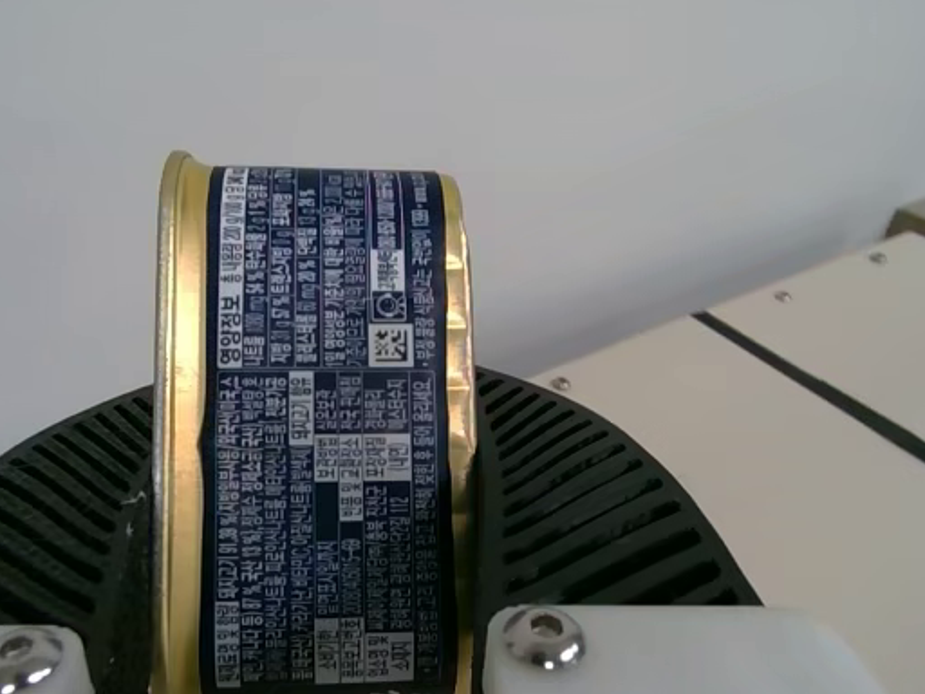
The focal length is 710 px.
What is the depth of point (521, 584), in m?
0.08
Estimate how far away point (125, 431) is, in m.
0.11
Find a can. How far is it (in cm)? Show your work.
Position in the image: (327, 431)
Edges: (156, 438), (474, 441)
Size in pixels = √((474 − 156)² + (441 − 438)²) = 318 px
True size ≈ 4.6 cm
Depth = focal length × true size ÷ size in pixels = 710 × 4.6 ÷ 318 = 10.3 cm
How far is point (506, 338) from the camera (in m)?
0.59
